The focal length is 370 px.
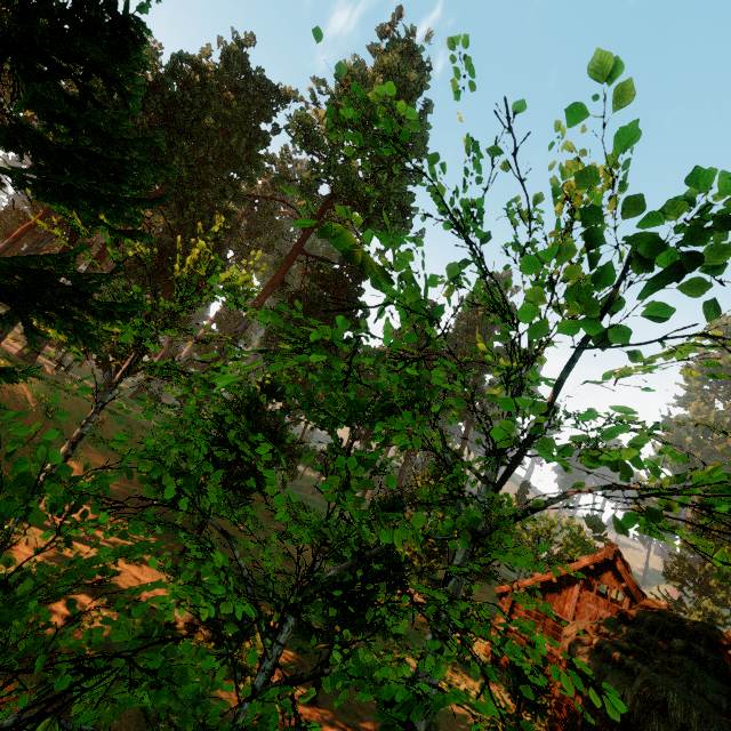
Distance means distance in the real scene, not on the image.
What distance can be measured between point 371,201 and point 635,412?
34407 millimetres

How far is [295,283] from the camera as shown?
77500mm

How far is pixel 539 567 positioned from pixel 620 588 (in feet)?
60.4

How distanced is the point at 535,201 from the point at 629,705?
573 inches

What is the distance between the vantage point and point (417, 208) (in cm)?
3916

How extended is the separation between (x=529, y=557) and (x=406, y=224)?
122ft

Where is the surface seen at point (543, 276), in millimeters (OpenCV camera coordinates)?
(3956, -1972, 8141)

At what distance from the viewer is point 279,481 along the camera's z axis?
183 ft

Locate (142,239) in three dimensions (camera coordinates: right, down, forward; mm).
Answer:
(-5245, -2965, 8586)

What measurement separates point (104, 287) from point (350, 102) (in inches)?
2981

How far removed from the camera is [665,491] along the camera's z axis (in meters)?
5.13

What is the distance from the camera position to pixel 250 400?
1748 centimetres

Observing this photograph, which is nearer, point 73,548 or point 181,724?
point 181,724

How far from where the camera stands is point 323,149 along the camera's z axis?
35719mm

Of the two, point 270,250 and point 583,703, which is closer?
point 583,703

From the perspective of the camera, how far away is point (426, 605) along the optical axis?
3.24m

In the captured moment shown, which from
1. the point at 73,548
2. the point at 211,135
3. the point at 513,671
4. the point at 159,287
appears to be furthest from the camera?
the point at 159,287

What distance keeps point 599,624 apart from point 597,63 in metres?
18.7

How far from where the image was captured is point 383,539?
309 cm

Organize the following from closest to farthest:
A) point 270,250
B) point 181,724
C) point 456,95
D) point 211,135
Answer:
point 181,724 < point 456,95 < point 211,135 < point 270,250

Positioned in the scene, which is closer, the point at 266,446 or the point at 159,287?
the point at 266,446

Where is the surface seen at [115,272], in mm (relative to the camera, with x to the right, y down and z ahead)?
(-5393, -2012, 7898)

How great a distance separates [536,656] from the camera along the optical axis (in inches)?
102
